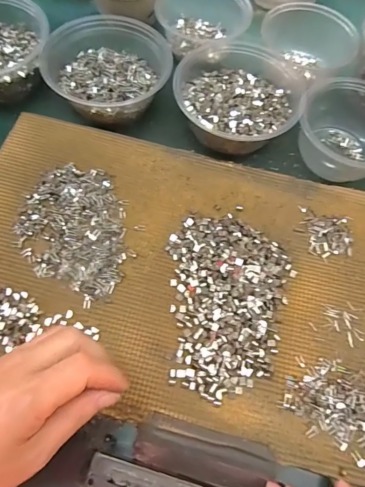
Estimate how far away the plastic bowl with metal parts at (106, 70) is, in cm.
41.5
